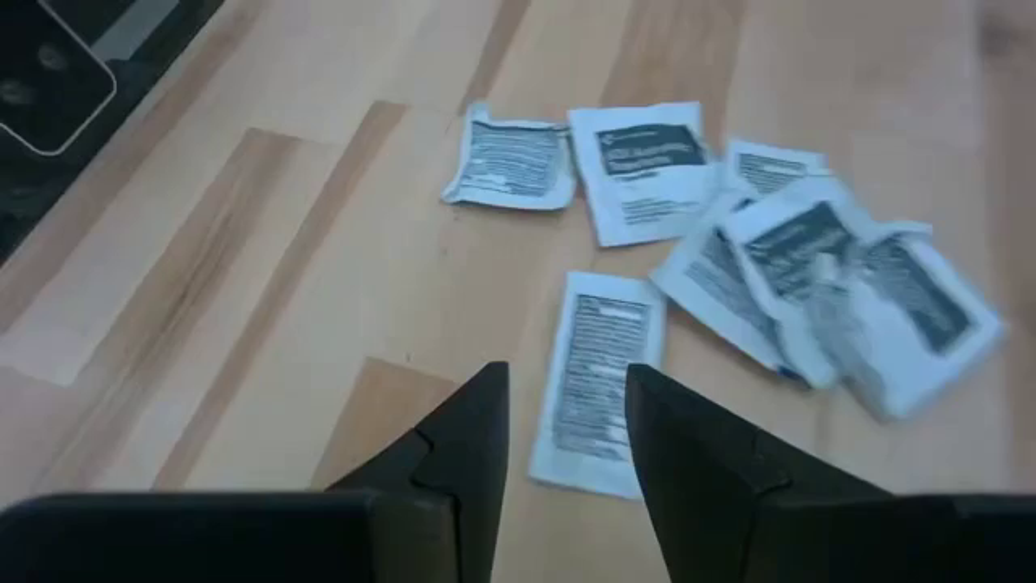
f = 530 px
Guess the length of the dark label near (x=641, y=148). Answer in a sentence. I'd guess 0.034 metres.
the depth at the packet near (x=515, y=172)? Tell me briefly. Depth: 0.185 metres.
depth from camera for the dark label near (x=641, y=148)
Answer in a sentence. The dark label near (x=641, y=148) sits about 0.186 metres away.
